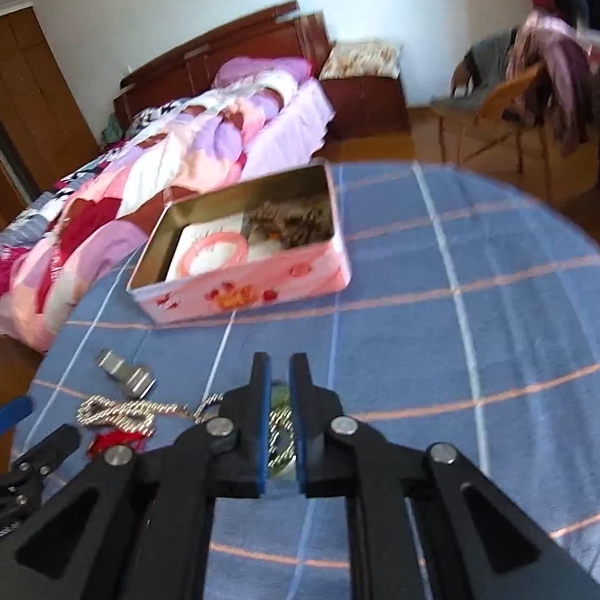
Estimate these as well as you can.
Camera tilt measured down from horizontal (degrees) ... 43
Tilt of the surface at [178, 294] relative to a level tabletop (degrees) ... 88
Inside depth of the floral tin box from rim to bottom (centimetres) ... 4
